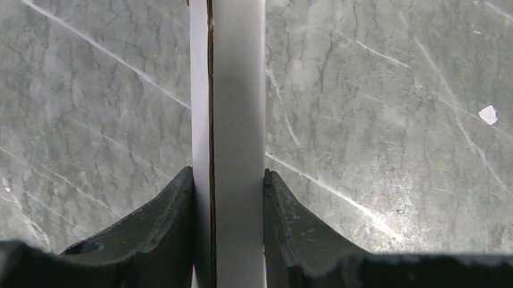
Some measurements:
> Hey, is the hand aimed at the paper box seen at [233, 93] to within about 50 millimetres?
yes
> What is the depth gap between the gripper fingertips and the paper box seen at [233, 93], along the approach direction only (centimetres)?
0.9 centimetres more.
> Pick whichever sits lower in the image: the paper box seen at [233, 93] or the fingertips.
In the image, the fingertips appear lower than the paper box seen at [233, 93].
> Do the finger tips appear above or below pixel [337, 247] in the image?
In the image, the finger tips are above pixel [337, 247].
